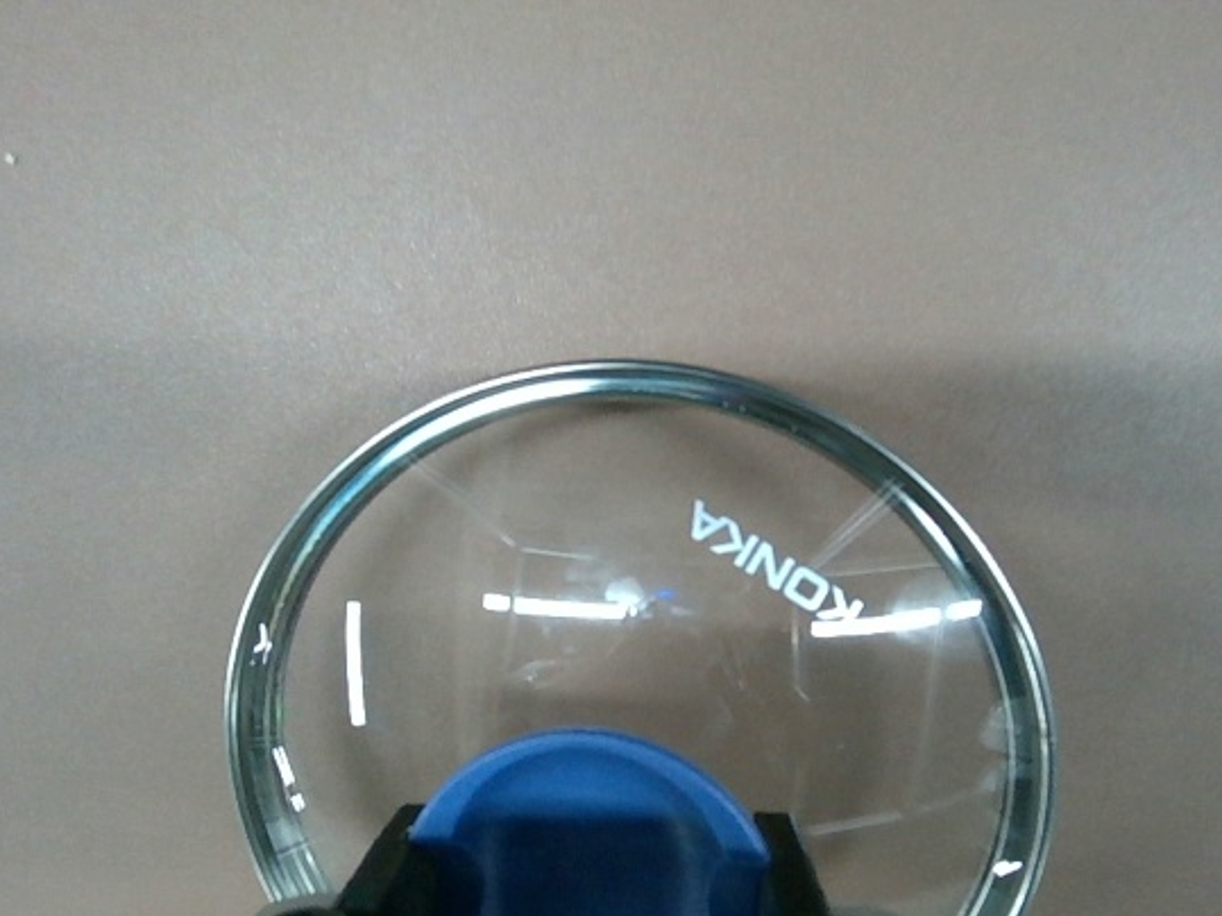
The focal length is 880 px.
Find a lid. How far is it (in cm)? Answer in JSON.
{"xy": [660, 554], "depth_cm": 20.2}
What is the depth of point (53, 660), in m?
0.224
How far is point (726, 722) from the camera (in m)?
0.210
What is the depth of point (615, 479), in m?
0.199
